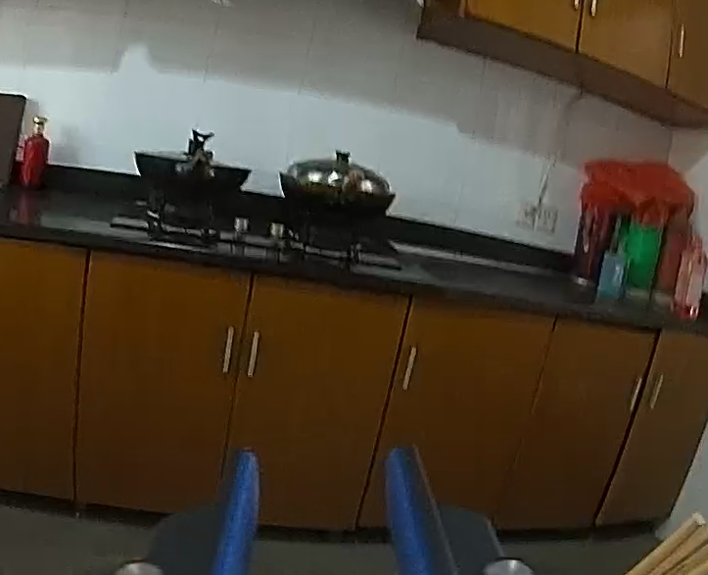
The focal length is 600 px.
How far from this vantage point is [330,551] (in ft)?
4.87

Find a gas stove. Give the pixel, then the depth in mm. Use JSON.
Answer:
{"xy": [249, 233], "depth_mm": 1463}

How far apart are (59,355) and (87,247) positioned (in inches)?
10.25

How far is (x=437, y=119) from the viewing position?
190.2 cm

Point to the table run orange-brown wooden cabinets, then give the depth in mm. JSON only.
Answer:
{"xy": [170, 365], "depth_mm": 1317}

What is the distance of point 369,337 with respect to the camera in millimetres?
1407

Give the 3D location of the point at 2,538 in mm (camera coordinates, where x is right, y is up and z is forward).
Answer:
(-845, -599, 1180)

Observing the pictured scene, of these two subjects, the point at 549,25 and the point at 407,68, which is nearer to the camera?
the point at 549,25

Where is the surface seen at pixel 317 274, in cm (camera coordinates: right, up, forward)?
(-8.1, 2.9, 134.4)

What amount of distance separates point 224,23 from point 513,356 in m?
1.28

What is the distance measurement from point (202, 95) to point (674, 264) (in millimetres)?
1626

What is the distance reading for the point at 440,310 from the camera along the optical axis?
1430 millimetres

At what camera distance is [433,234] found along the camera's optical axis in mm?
1969

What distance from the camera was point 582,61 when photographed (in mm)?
1639

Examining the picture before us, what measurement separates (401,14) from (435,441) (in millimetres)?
1312

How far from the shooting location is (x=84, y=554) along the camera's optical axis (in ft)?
4.02

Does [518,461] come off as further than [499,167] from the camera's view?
No

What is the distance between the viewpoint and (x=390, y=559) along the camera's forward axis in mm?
1497
